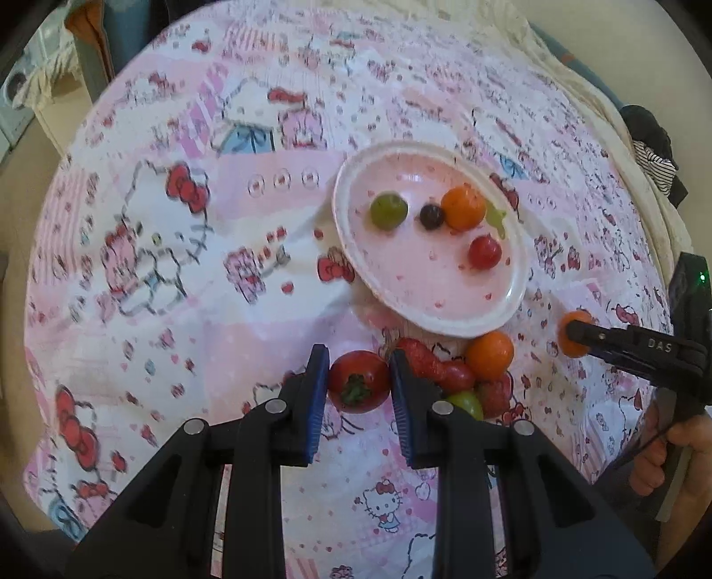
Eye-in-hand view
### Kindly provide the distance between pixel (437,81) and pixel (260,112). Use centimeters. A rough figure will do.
30

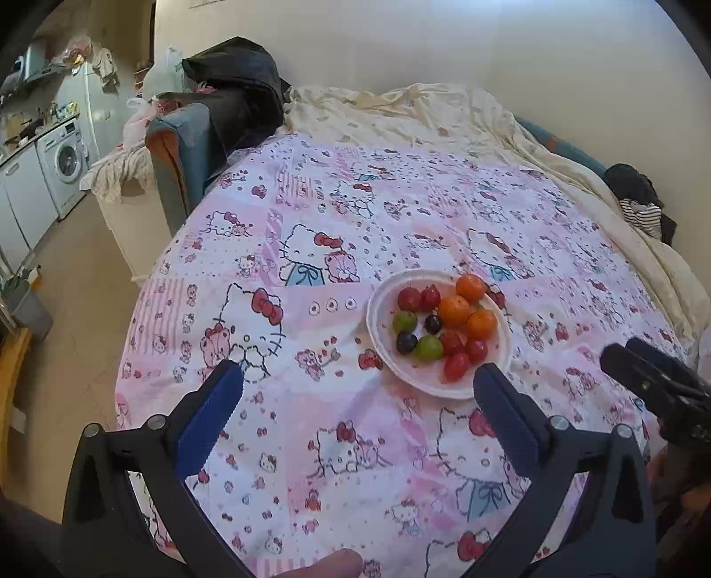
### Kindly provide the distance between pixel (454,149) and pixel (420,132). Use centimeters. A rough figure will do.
19

